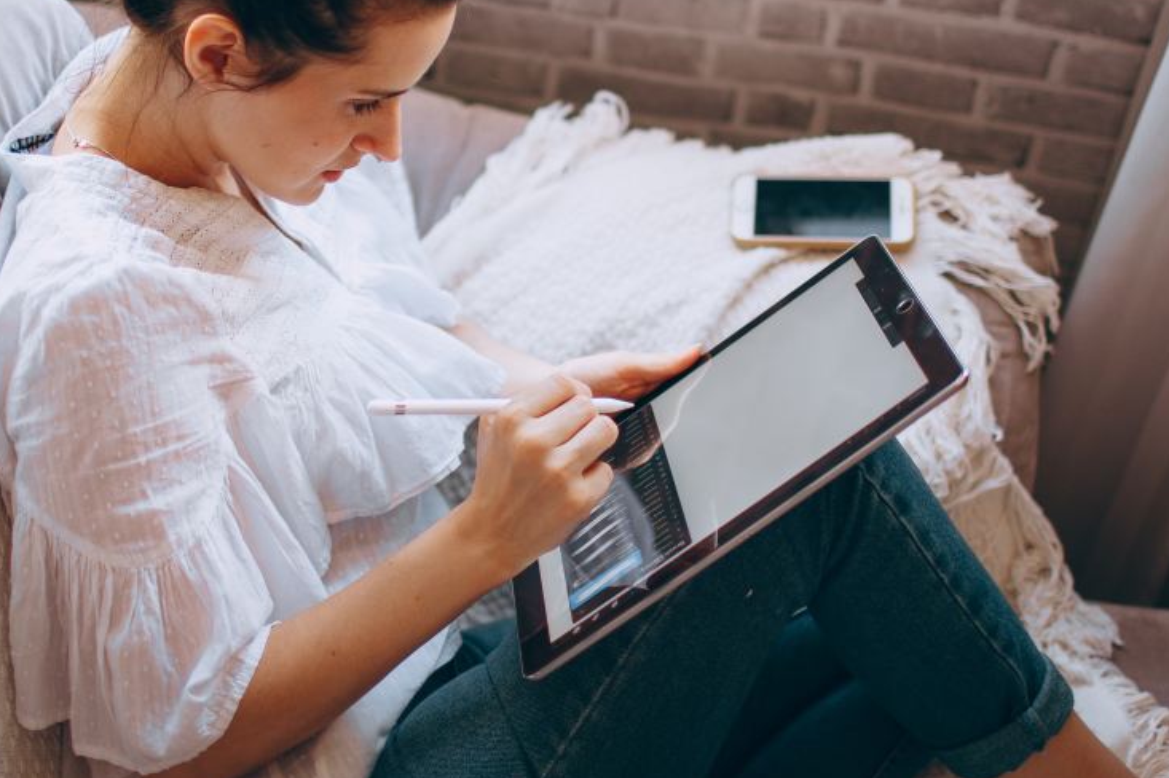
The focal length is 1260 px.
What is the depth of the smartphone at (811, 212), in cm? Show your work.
Edges: (731, 210), (915, 214)
Actual size across the view ≈ 20.1 cm
Size in pixels = √((915 - 731)² + (214 - 210)²) = 184 px
Depth = focal length × actual size / size in pixels = 1260 × 20.1 / 184 = 137.6 cm
